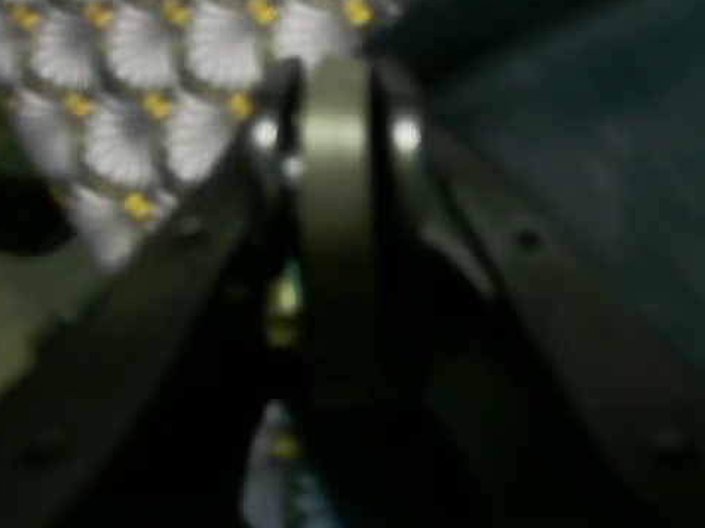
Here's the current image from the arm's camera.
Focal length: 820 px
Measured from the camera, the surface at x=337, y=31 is 21.0cm away.
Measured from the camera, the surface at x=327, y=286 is 9.4cm away.
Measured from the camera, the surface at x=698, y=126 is 17.3cm away.
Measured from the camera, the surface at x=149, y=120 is 22.6cm away.
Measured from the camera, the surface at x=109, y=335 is 7.3cm away.
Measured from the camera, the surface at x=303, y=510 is 19.0cm away.
